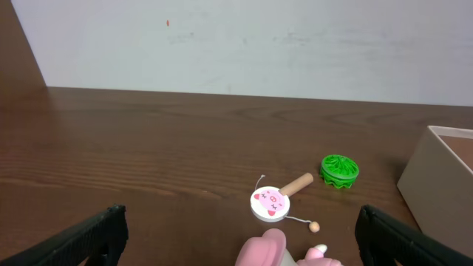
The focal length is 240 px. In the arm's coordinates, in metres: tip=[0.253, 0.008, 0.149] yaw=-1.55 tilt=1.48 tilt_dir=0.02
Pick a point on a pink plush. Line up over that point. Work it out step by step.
Pink plush: at (270, 250)
Going straight down, the gripper lands: below the image
Gap right in the image ≈ 0.031 m
Gap up in the image ≈ 0.058 m
Image right, in the arm's axes = (cos(yaw), sin(yaw)) = (cos(-1.55), sin(-1.55)) = (0.021, -1.000)
Image up, in the arm's axes = (-sin(yaw), cos(yaw)) = (1.000, 0.021)
Move = gap right × image right + gap up × image up = 0.031 × (0.021, -1.000) + 0.058 × (1.000, 0.021) = (0.059, -0.030) m
New position = tip + move = (0.253, 0.008) + (0.059, -0.030) = (0.312, -0.022) m
Length of the move = √(0.059² + (-0.030)²) = 0.066 m
Already lined up (within 0.02 m)? 0.066 ≥ 0.02, so no
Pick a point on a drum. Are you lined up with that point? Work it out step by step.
Drum: at (270, 205)
Going straight down, the gripper lands: below the image
Gap right in the image ≈ 0.044 m
Gap up in the image ≈ 0.144 m
Image right, in the arm's axes = (cos(yaw), sin(yaw)) = (cos(-1.55), sin(-1.55)) = (0.021, -1.000)
Image up, in the arm's axes = (-sin(yaw), cos(yaw)) = (1.000, 0.021)
Move = gap right × image right + gap up × image up = 0.044 × (0.021, -1.000) + 0.144 × (1.000, 0.021) = (0.145, -0.041) m
New position = tip + move = (0.253, 0.008) + (0.145, -0.041) = (0.398, -0.033) m
Length of the move = √(0.145² + (-0.041)²) = 0.151 m
Lined up (within 0.02 m)? 0.151 ≥ 0.02, so no
